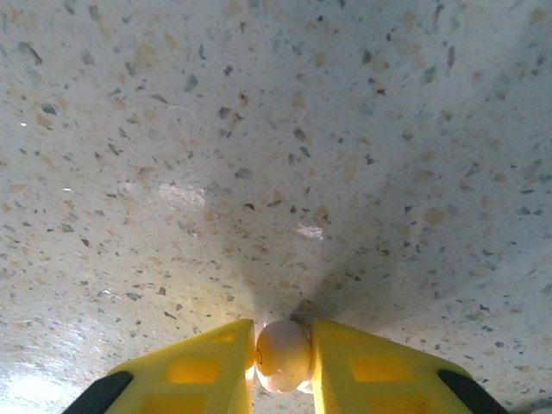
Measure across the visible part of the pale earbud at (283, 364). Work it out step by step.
Actual size ≈ 1.8 cm
Edge pixels: (283, 320), (283, 392)
Size in the image = 392 − 320 = 72 px
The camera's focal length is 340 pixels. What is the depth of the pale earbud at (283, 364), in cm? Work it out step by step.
Distance from the camera = focal length × actual size / size in the image = 340 × 1.8 / 72 = 8.5 cm
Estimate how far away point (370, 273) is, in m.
0.083
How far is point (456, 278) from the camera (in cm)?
8.1
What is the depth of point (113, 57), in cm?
6.2
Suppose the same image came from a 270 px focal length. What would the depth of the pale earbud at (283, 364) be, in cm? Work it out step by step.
Distance from the camera = focal length × actual size / size in the image = 270 × 1.8 / 72 = 6.8 cm
